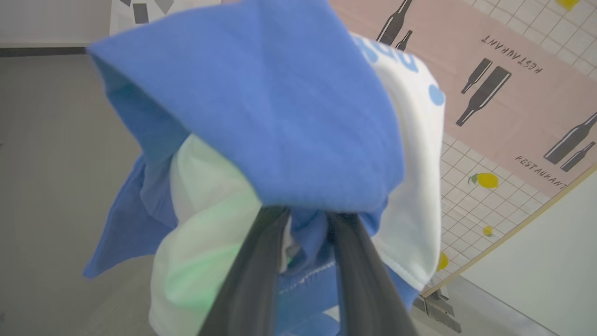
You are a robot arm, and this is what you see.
The camera is separated from point [468, 290] by 1005 millimetres.
The distance between the lens and point [447, 185] is 718 millimetres.
Comparing how far point [116, 176] and point [517, 60] are from the camera, the farther is point [116, 176].
Along the camera's viewing axis, point [537, 280] is 890 millimetres out.
The camera is separated from point [62, 263] by 555 millimetres.
Point [98, 98] is at a depth of 1044 millimetres.
